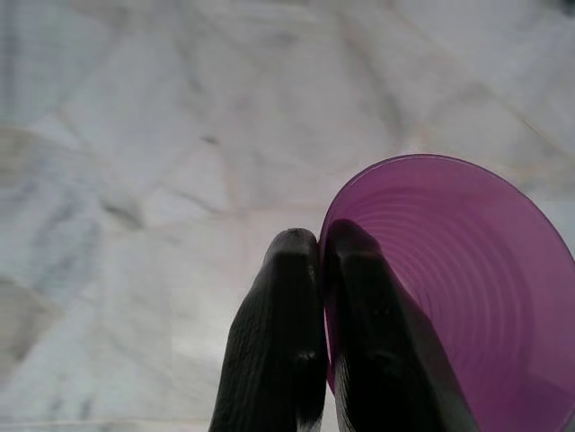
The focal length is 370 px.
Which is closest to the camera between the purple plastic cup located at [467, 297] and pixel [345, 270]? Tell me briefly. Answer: Going with pixel [345, 270].
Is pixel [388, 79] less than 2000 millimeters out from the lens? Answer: yes
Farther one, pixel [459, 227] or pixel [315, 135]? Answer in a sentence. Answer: That's pixel [315, 135].
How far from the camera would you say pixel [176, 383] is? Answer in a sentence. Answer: The camera is 774 millimeters from pixel [176, 383].
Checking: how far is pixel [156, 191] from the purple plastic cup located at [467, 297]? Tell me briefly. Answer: Roughly 780 millimeters.
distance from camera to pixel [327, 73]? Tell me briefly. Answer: Approximately 790 millimeters.
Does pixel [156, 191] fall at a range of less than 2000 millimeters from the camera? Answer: yes
